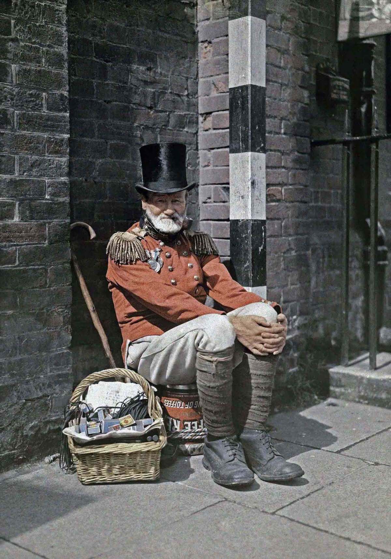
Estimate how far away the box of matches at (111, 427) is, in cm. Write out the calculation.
Edge pixels: (101, 426), (119, 426)
Actual size ≈ 10.5 cm
Apparent size = 119 − 101 = 18 px
Focal length ≈ 660 px
Depth = focal length × actual size / apparent size = 660 × 10.5 / 18 = 385.0 cm
